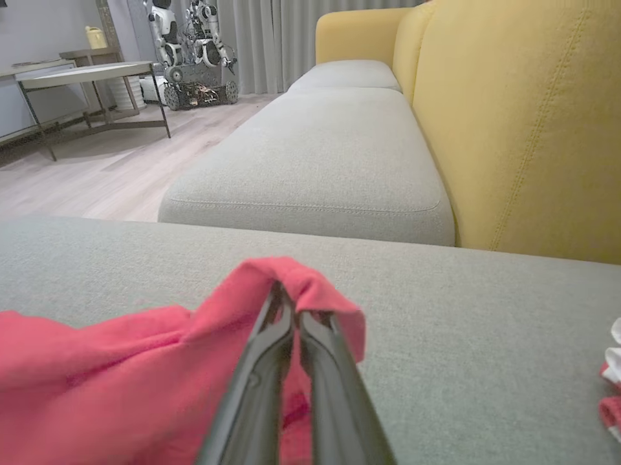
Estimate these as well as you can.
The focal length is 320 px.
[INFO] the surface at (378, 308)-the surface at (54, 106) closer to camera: the surface at (378, 308)
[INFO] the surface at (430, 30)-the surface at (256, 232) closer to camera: the surface at (256, 232)
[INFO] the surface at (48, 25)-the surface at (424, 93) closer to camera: the surface at (424, 93)
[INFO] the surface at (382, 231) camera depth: 537 mm
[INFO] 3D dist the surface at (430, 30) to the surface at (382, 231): 1004 mm
